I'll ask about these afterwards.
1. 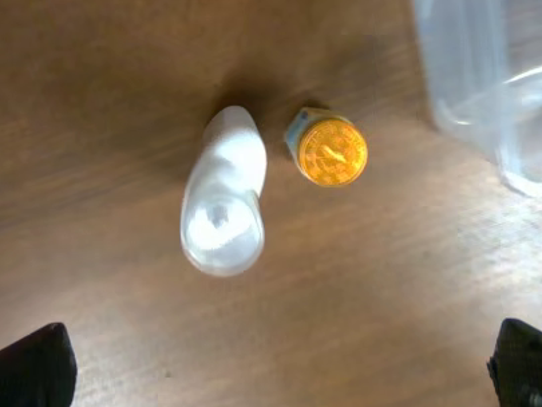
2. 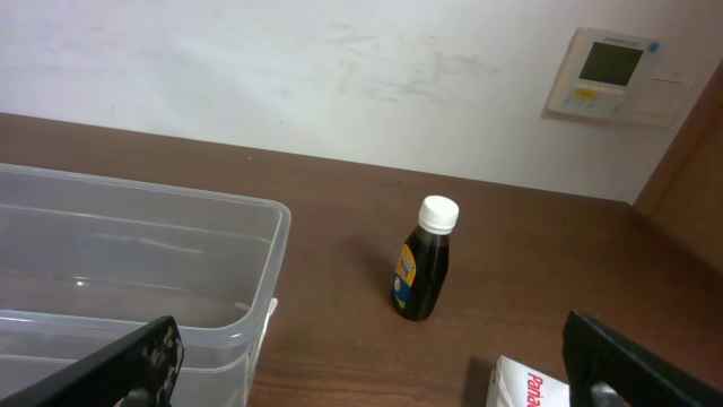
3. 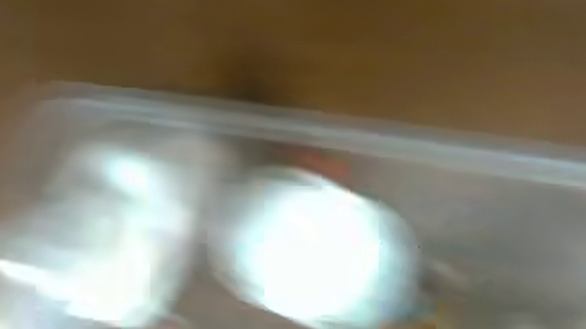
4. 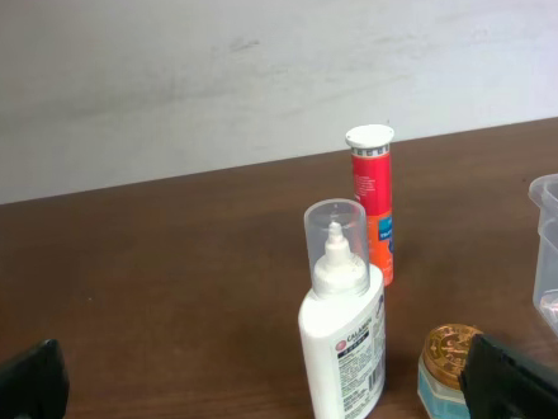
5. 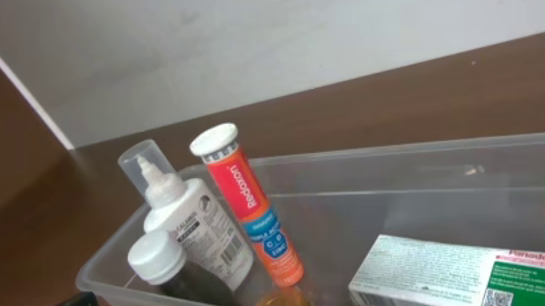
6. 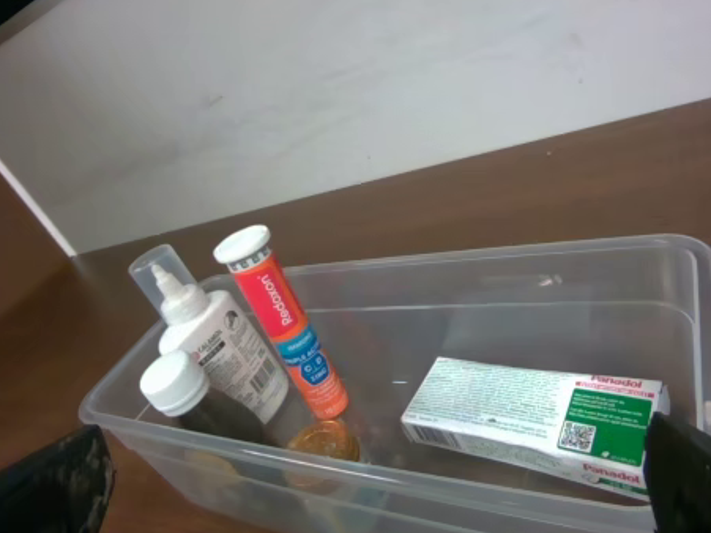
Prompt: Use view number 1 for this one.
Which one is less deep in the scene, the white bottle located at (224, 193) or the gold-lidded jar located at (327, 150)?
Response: white bottle

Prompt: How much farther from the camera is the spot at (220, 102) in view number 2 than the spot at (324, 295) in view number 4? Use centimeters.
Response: 37.8

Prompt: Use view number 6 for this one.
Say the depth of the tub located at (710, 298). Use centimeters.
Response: 18.1

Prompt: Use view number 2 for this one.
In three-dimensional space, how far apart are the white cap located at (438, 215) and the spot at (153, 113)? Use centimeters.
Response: 51.9

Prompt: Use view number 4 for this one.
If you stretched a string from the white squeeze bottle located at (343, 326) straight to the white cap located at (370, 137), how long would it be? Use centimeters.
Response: 14.5

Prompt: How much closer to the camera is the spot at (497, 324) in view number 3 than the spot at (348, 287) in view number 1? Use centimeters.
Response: 5.2

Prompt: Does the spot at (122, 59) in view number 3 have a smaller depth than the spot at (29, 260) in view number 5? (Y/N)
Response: Y

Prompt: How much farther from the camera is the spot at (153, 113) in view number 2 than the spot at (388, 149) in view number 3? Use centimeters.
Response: 31.8

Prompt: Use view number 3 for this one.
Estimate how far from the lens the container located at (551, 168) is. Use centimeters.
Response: 27.0

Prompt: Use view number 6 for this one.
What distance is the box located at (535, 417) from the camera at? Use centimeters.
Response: 24.7

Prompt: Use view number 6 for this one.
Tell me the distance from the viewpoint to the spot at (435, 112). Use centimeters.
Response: 61.4

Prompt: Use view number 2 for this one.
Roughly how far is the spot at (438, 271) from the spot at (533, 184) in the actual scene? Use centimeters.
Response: 46.2

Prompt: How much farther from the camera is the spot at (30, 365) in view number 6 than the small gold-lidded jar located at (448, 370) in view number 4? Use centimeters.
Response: 42.7

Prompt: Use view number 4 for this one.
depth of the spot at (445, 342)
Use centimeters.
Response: 23.5

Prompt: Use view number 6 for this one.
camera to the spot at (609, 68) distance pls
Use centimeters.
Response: 52.4

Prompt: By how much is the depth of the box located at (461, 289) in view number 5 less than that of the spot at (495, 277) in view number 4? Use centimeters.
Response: 10.6

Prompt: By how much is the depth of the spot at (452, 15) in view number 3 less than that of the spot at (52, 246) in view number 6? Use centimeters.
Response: 77.4

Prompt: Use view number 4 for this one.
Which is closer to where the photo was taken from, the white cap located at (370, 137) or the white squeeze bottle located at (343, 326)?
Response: white squeeze bottle

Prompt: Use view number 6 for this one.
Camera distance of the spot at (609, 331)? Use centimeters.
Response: 25.4

